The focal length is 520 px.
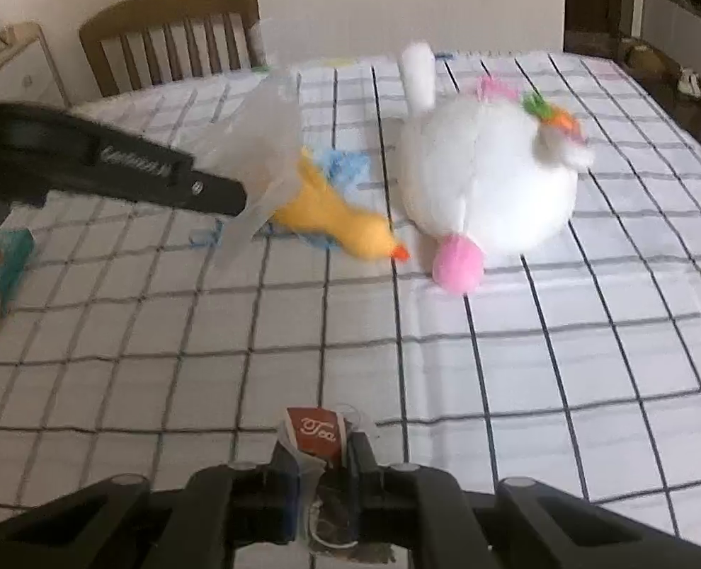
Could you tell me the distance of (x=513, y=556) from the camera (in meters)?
0.07

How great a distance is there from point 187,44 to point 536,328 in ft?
3.59

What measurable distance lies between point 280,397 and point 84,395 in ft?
0.37

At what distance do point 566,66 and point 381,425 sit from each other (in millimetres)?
460

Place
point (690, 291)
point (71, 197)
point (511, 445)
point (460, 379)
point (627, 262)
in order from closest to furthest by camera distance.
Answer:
point (511, 445)
point (460, 379)
point (690, 291)
point (627, 262)
point (71, 197)

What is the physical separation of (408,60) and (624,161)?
201 mm

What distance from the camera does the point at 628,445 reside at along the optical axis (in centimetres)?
20.5

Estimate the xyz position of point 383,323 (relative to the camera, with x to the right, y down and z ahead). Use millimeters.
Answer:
(17, 20, 273)

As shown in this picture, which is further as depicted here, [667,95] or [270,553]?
[667,95]

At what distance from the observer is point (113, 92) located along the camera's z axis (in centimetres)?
114.2

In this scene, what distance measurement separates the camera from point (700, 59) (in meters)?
2.01

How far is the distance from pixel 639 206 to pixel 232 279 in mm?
275

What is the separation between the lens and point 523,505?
0.08m

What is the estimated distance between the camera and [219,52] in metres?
1.09

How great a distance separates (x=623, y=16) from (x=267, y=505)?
3.25m

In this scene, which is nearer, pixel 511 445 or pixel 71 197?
pixel 511 445

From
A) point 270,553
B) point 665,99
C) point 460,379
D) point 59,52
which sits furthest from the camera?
point 665,99

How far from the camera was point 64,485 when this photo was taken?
21.8cm

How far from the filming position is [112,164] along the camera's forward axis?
0.511 ft

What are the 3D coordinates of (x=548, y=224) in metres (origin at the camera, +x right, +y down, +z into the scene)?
(0.106, -0.033, 0.267)

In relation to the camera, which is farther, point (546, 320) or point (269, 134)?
point (546, 320)

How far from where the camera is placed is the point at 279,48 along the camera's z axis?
46.41 inches

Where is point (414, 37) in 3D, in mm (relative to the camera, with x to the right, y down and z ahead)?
(160, -604, 1181)
